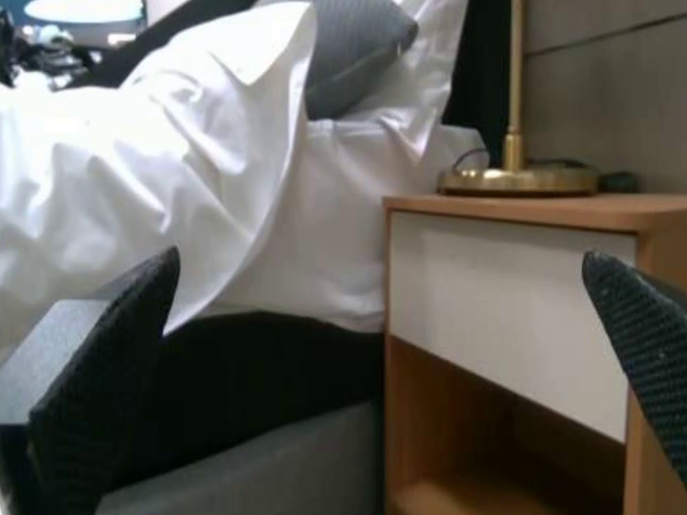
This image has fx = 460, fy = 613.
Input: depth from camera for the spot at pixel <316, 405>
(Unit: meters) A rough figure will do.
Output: 0.67 m
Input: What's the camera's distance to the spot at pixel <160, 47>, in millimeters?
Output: 534 mm
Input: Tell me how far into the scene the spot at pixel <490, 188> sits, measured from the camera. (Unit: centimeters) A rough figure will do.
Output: 58 cm
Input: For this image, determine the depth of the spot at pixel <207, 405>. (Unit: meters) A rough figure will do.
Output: 0.58 m
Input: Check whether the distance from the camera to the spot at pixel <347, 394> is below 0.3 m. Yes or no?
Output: no
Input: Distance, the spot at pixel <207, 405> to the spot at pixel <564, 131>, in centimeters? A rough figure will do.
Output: 59 cm
